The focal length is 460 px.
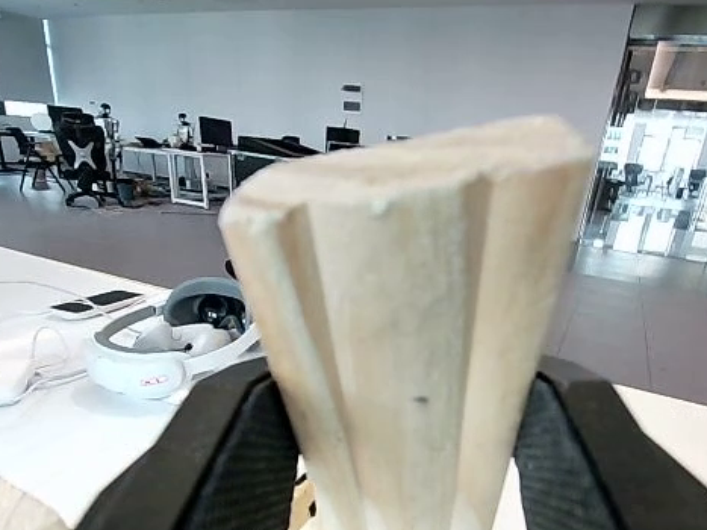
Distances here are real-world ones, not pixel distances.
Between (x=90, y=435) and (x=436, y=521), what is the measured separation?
0.581 metres

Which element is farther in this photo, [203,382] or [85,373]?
[85,373]

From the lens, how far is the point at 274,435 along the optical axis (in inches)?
3.01

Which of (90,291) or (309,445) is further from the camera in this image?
(90,291)

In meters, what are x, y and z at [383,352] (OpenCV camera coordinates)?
(0.005, 0.013, 0.067)

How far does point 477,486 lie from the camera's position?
8.0 cm

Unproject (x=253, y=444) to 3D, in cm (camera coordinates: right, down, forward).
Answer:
(-1.5, 2.7, 6.9)

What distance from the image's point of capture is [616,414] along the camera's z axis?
0.197ft

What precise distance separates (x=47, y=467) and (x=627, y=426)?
0.590 meters

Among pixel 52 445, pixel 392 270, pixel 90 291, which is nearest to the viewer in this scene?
pixel 392 270

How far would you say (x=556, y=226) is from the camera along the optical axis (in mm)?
62

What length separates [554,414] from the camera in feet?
0.210

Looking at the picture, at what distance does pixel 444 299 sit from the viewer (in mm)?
64

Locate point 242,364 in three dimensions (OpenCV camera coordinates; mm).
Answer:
(-19, 17, 80)

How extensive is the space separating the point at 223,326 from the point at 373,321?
75.3 centimetres

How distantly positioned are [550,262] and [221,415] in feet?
0.172

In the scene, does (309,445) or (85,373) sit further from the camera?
(85,373)

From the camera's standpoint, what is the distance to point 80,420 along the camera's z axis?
0.572 metres

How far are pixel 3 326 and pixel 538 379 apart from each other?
3.138ft

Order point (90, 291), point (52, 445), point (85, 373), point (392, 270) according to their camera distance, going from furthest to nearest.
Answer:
point (90, 291)
point (85, 373)
point (52, 445)
point (392, 270)

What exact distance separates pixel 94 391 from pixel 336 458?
66.7 centimetres

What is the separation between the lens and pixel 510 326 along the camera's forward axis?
66mm

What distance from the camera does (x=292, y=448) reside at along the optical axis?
0.084m
